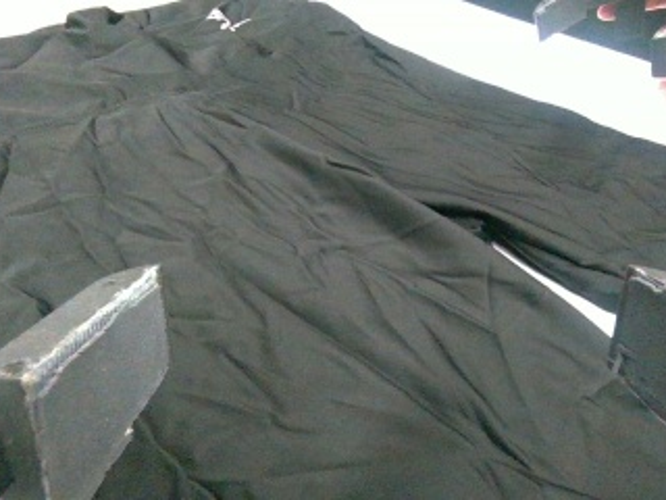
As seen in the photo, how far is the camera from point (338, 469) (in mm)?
138

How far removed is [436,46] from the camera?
15.63 inches

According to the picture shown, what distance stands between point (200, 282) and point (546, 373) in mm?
139

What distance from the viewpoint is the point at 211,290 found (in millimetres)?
179

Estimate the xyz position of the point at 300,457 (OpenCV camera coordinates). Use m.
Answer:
(-0.010, 0.064, 0.139)

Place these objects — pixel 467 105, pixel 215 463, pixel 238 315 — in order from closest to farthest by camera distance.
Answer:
pixel 215 463 → pixel 238 315 → pixel 467 105

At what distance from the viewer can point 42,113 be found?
0.242 m

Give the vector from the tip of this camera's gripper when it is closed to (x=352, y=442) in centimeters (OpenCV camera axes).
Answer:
(-0.7, 5.4, 3.1)

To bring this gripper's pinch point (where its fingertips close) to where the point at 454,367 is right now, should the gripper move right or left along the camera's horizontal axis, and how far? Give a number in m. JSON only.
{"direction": "right", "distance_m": 0.032}

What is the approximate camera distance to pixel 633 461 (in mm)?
149

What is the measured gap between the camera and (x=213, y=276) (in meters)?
0.184

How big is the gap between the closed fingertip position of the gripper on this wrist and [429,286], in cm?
8.6

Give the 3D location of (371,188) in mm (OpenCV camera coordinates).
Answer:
(20, -31, 228)

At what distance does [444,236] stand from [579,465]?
0.347 feet

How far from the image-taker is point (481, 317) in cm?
18.4

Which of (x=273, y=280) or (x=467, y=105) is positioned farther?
(x=467, y=105)

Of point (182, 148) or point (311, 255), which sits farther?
point (182, 148)

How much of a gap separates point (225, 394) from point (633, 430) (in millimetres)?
145

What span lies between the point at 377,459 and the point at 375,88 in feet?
0.829

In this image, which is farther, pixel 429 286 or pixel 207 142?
pixel 207 142

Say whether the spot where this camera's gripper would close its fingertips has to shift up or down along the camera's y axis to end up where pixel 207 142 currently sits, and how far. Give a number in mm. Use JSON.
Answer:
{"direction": "up", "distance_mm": 65}

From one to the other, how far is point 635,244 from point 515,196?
0.224 feet

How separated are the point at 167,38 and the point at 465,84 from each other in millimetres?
223

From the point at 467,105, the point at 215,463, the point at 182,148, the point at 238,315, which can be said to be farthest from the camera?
the point at 467,105

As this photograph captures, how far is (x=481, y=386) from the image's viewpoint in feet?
0.535

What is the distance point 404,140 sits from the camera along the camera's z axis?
27.4 centimetres

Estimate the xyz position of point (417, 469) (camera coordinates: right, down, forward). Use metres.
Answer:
(0.027, 0.069, 0.141)
